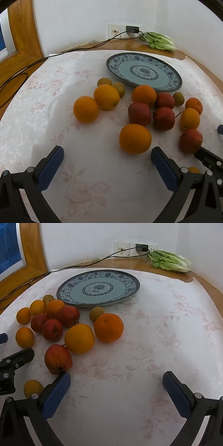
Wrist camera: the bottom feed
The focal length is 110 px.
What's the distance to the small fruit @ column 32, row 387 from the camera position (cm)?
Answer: Looks like 8.5 centimeters.
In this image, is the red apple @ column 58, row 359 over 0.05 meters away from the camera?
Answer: Yes
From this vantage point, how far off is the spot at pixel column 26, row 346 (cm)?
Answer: Depth: 12.5 centimeters.
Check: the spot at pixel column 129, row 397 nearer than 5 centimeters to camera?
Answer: No
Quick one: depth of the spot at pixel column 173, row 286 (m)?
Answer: Somewhere near 0.249 meters.
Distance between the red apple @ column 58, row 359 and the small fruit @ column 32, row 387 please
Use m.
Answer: About 0.046 meters, straight-line.
